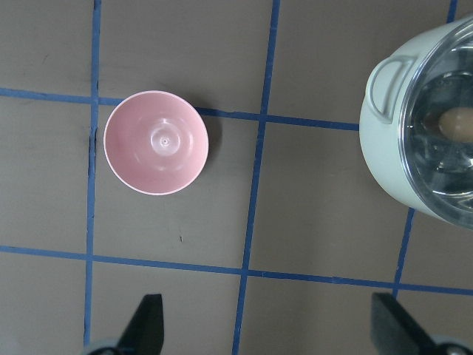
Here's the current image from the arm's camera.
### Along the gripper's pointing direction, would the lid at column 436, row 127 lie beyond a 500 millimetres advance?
No

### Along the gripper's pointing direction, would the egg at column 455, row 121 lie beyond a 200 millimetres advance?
Yes

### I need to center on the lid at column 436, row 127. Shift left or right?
Right

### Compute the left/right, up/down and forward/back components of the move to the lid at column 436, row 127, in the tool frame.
Right 244 millimetres, up 93 millimetres and forward 292 millimetres

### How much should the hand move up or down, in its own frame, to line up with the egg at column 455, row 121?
Up 100 millimetres

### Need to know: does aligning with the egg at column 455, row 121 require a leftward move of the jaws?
No

